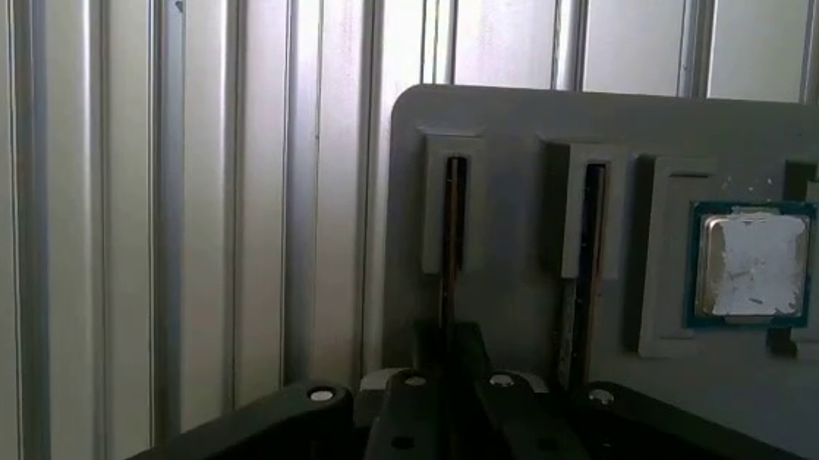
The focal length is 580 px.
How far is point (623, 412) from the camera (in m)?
0.10
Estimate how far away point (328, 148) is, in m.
0.17
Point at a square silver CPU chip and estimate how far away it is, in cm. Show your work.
Position in the image: (749, 249)
Endpoints: (750, 204), (750, 324)
Span in pixels = 324 - 204 = 120 px
Real span ~ 3.5 cm
Distance = focal length * real span / span in pixels = 580 * 3.5 / 120 = 16.9 cm
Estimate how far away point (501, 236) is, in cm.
16.5
